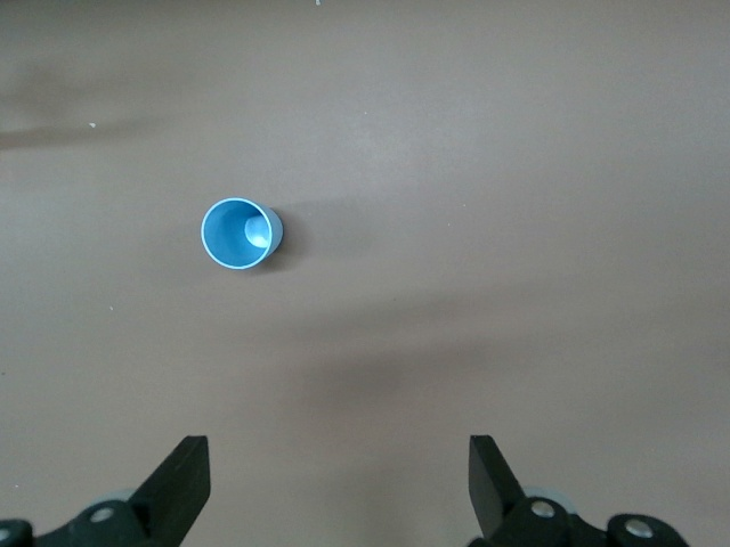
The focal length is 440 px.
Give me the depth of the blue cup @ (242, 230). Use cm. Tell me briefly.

Approximately 57 centimetres.

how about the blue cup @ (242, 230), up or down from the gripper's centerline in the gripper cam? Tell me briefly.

Up, in the camera frame.

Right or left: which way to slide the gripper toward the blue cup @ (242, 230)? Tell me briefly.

Confirmed: left.

